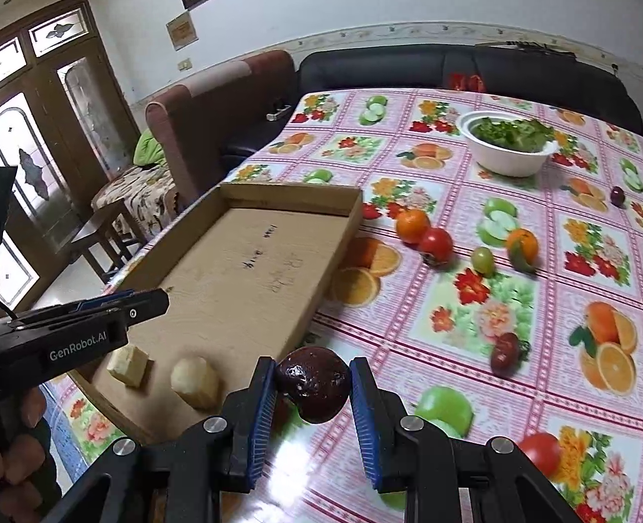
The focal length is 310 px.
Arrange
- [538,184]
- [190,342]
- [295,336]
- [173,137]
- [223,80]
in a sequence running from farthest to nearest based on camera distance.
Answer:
1. [223,80]
2. [173,137]
3. [538,184]
4. [190,342]
5. [295,336]

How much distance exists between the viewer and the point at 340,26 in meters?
1.423

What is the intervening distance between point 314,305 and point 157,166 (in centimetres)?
238.0

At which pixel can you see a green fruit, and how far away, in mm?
[482,261], 242 mm

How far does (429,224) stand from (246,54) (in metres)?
2.176

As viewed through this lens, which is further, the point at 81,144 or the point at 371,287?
the point at 81,144

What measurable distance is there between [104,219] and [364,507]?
6.146 ft

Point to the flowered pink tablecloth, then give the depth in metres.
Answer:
[453,322], 0.221 metres

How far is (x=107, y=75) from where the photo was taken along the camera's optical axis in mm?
2164

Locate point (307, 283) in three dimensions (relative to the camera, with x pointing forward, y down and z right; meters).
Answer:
(0.275, 0.019, -0.012)

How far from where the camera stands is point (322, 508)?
0.138 m

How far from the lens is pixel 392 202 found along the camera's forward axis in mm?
352

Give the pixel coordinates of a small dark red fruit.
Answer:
(505,351)

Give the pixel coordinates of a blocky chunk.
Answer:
(129, 365)

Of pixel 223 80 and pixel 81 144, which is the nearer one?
pixel 223 80

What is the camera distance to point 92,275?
195.7 centimetres

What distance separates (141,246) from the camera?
1795 millimetres

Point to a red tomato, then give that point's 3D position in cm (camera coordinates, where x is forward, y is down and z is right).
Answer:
(538, 453), at (11.2, 10.1, 12.1)

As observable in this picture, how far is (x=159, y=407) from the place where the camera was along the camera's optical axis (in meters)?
0.202

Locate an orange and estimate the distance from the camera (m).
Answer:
[412,226], 0.278 m

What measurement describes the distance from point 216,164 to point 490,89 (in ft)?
4.427

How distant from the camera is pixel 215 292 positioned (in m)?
0.288

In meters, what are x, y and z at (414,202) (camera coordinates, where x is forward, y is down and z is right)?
(0.342, -0.069, 0.107)
